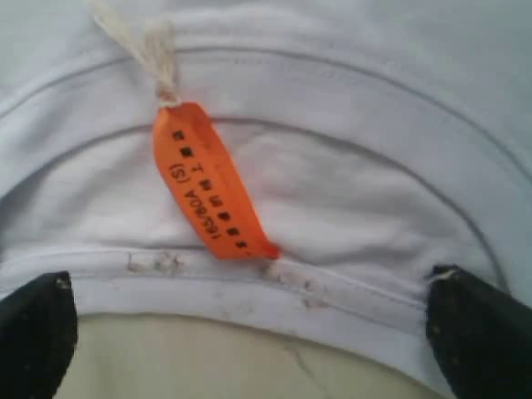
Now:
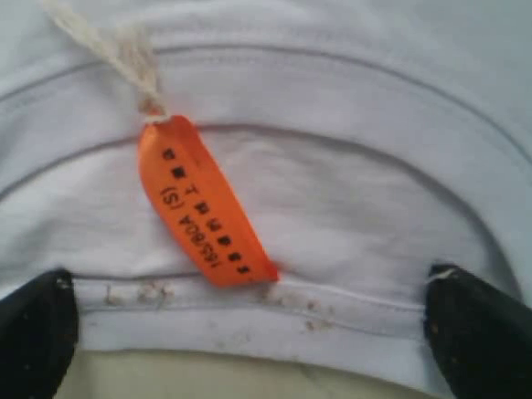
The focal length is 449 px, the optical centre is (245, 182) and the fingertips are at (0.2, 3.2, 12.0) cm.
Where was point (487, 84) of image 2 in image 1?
[483, 100]
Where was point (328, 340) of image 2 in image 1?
[324, 319]
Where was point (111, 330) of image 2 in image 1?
[132, 293]
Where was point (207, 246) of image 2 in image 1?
[208, 219]
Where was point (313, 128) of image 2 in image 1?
[316, 127]
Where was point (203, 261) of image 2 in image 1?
[205, 232]
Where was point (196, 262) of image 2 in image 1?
[199, 233]
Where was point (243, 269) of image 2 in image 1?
[241, 244]
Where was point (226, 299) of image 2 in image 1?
[230, 272]
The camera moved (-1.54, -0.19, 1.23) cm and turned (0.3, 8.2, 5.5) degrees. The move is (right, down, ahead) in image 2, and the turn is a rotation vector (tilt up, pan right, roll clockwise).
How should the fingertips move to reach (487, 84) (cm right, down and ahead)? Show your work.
In image 1: (483, 100)
Lens distortion: small
With the camera's turn undone = (483, 100) rotated by (-0.3, -8.2, -5.5) degrees = (398, 89)
Parallax in x = 398 - 487 = -89 px
Pixels from centre = 398 - 245 = 153 px
Depth = (focal length · move right - pixels from centre · move ahead) / parallax = (449 · (-1.54) - 153 · 1.23) / (-89) = (-691.46 - 188.19) / (-89) = -879.65 / (-89) = 9.9 cm
Right of the camera = (x - centre x) · depth / focal length = (487 - 245) · 9.9 / 449 = 5.3 cm
Down from the camera = (y - centre y) · depth / focal length = (84 - 182) · 9.9 / 449 = -2.2 cm
From the fingertips = (right, down, depth) - fingertips = (5.3, -2.2, 9.9) - (0.2, 3.2, 12.0) = (5.1, -5.4, -2.1) cm
If I closed now, would that point be between the fingertips? no
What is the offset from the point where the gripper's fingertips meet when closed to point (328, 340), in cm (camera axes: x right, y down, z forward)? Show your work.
In image 1: (324, 319)
Lens distortion: small
With the camera's turn undone = (324, 319) rotated by (-0.3, -8.2, -5.5) degrees = (272, 314)
Parallax in x = 272 - 328 = -56 px
Pixels from centre = 272 - 245 = 27 px
Depth = (focal length · move right - pixels from centre · move ahead) / parallax = (449 · (-1.54) - 27 · 1.23) / (-56) = (-691.46 - 33.21) / (-56) = -724.67 / (-56) = 12.9 cm
Right of the camera = (x - centre x) · depth / focal length = (328 - 245) · 12.9 / 449 = 2.4 cm
Down from the camera = (y - centre y) · depth / focal length = (340 - 182) · 12.9 / 449 = 4.5 cm
From the fingertips = (right, down, depth) - fingertips = (2.4, 4.5, 12.9) - (0.2, 3.2, 12.0) = (2.2, 1.3, 0.9) cm
If I closed now, would that point be between the fingertips? maybe
